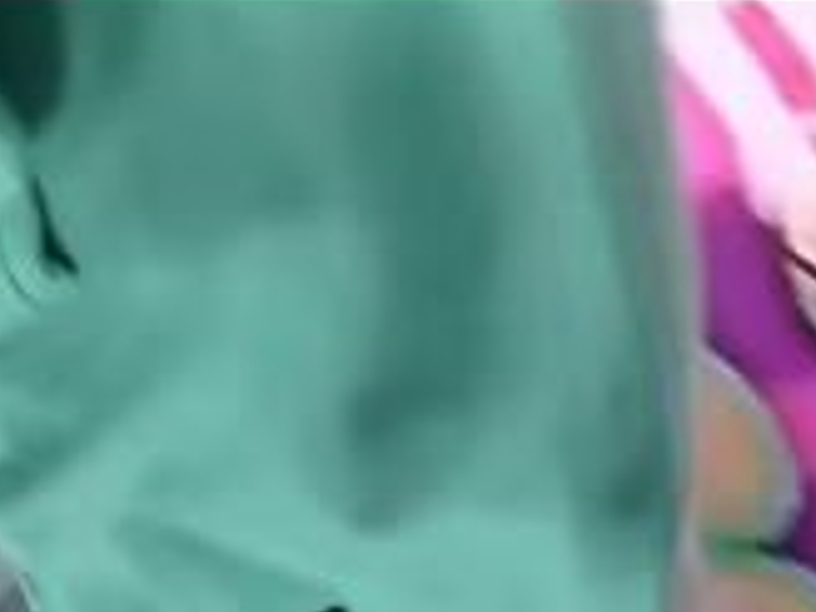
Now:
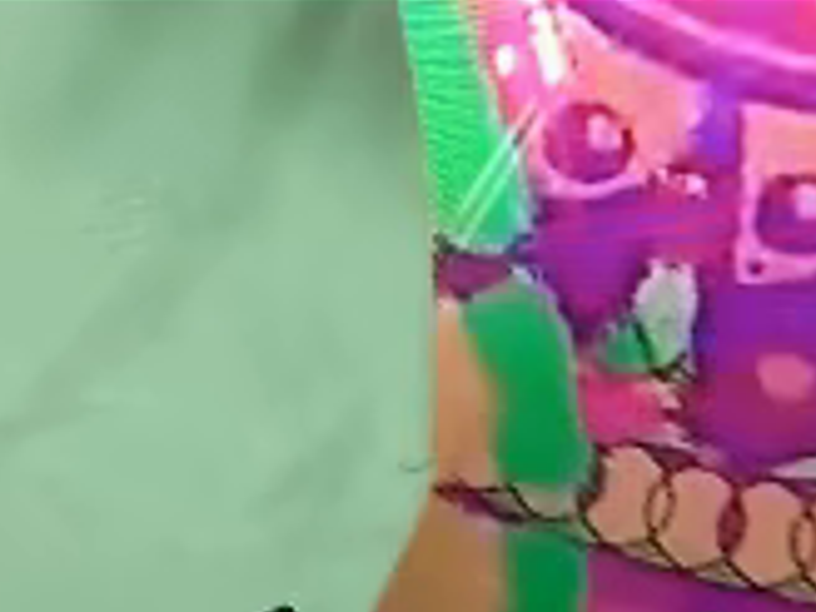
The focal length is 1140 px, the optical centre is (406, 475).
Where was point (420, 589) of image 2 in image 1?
out of view
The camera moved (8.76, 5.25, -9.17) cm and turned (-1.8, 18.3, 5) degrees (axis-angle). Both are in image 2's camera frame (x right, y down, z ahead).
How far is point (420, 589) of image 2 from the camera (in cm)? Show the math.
Match in image 1: out of view, so can't triangulate
Depth by eye ≈ 29.8 cm
